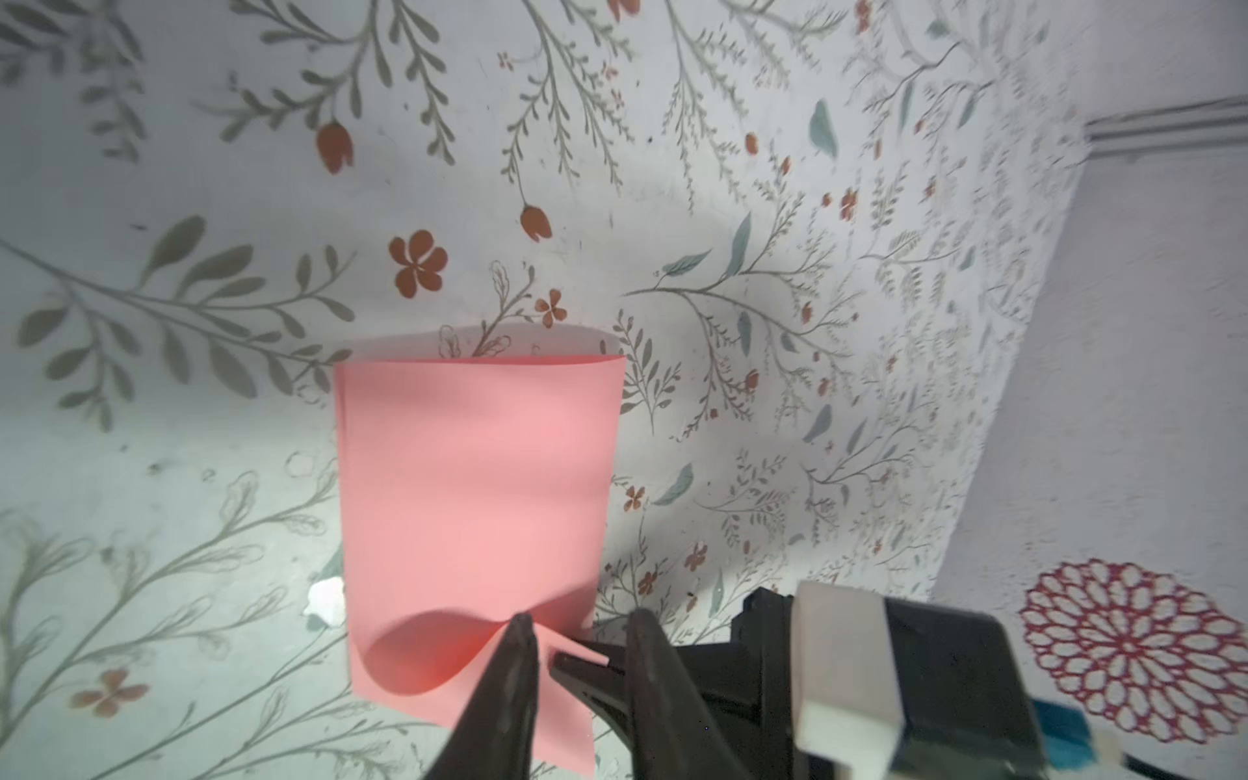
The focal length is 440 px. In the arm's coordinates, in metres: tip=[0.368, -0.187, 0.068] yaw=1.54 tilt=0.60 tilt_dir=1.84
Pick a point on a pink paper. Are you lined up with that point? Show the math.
Pink paper: at (474, 445)
Going straight down, the gripper lands at: (473, 496)
Offset right in the picture ≈ 0.001 m
Offset up in the picture ≈ 0.017 m
Picture right, in the arm's axes = (cos(yaw), sin(yaw)) = (cos(1.54), sin(1.54)) = (0.031, 1.000)
Picture up, in the arm's axes = (-sin(yaw), cos(yaw)) = (-1.000, 0.031)
Move = offset right · picture right + offset up · picture up = 0.001 · (0.031, 1.000) + 0.017 · (-1.000, 0.031) = (-0.017, 0.002) m
New position = tip + move = (0.368, -0.187) + (-0.017, 0.002) = (0.351, -0.185) m
Length of the move = √((-0.017)² + 0.002²) = 0.017 m
Lined up (within 0.02 m)? 0.017 < 0.02, so yes
